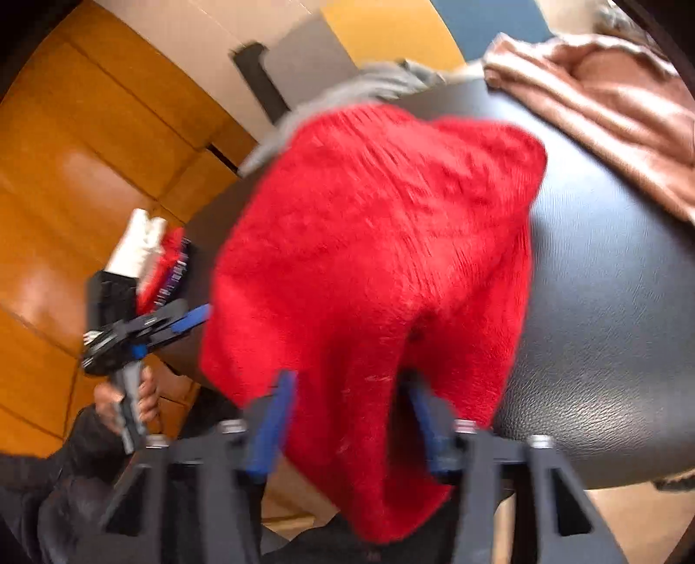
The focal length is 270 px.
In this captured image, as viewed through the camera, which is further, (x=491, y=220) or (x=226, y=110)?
(x=226, y=110)

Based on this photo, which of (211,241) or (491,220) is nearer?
(491,220)

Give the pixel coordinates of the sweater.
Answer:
(382, 243)

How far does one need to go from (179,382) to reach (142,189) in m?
0.937

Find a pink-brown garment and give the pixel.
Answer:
[608,113]

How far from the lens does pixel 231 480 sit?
5.5 centimetres

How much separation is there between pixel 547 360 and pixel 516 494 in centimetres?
7.7

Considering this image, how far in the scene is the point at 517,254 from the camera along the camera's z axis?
0.441ft

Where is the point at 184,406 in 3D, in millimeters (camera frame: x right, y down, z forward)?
(-784, 504, 1060)

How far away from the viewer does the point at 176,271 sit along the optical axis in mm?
502

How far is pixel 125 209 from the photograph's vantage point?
0.850 m

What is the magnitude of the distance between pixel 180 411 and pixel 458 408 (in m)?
1.344

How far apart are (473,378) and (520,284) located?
6.0cm

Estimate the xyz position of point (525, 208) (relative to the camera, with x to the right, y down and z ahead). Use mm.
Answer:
(99, -52, 117)

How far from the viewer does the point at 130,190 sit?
854 mm

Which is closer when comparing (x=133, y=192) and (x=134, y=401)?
(x=134, y=401)

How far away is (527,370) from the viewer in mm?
110

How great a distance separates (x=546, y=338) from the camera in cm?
11.1

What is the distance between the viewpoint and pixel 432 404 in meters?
0.091
